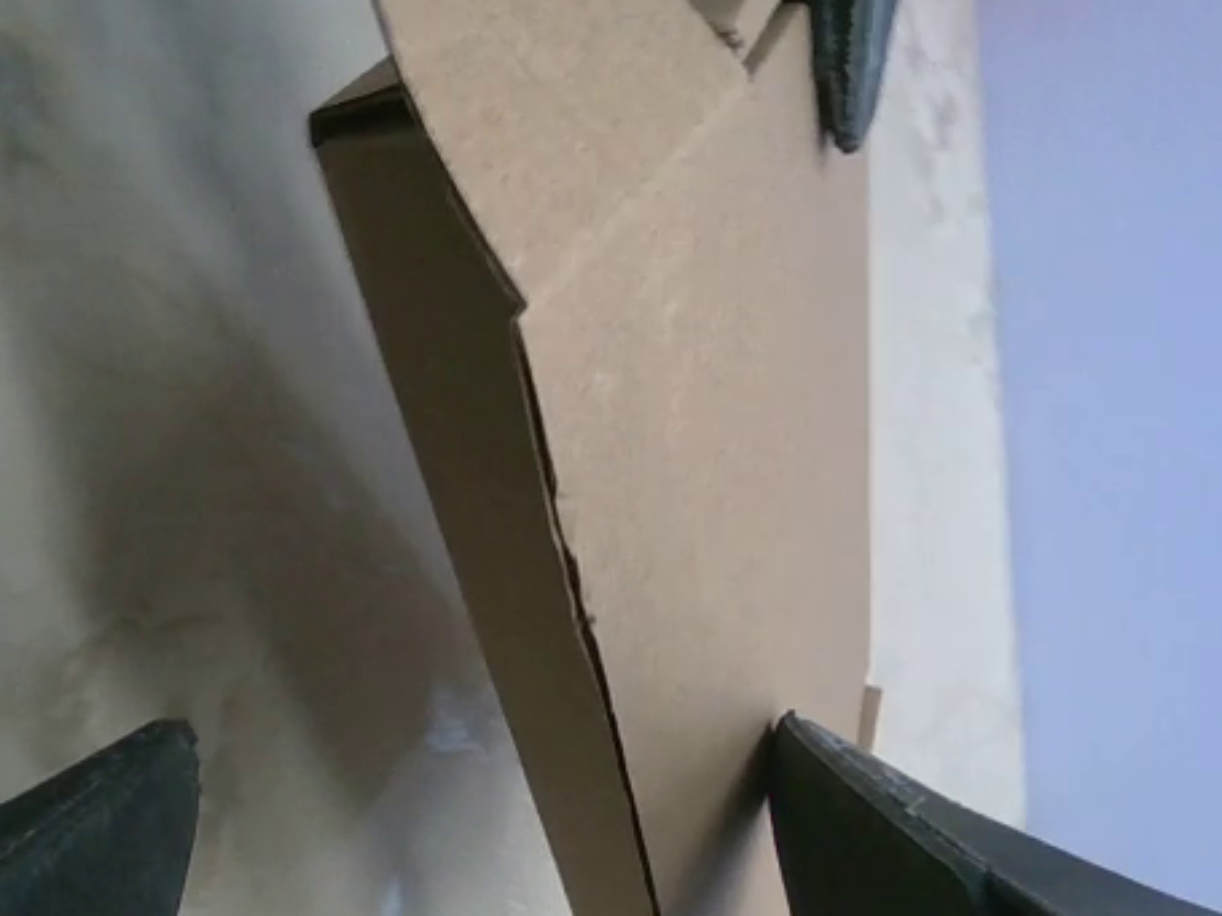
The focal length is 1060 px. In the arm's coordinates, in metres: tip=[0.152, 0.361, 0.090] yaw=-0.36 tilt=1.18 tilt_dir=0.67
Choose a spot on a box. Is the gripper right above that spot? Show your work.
Box: pixel (602, 216)
Going straight down, the gripper lands at: (478, 742)
Error right in the image ≈ -0.044 m (measured parallel to the ground, though from here the point appears right of the landing spot)
Error up in the image ≈ 0.048 m
Image right, in the arm's axes = (cos(yaw), sin(yaw)) = (cos(-0.36), sin(-0.36)) = (0.936, -0.352)
Image up, in the arm's axes = (-sin(yaw), cos(yaw)) = (0.352, 0.936)
Move = error right * image right + error up * image up = -0.044 * (0.936, -0.352) + 0.048 * (0.352, 0.936) = (-0.024, 0.060) m
New position = tip + move = (0.152, 0.361) + (-0.024, 0.060) = (0.128, 0.421) m
Length of the move = sqrt((-0.024)^2 + 0.060^2) = 0.065 m
Lined up (within 0.02 m)? 0.065 >= 0.02, so no
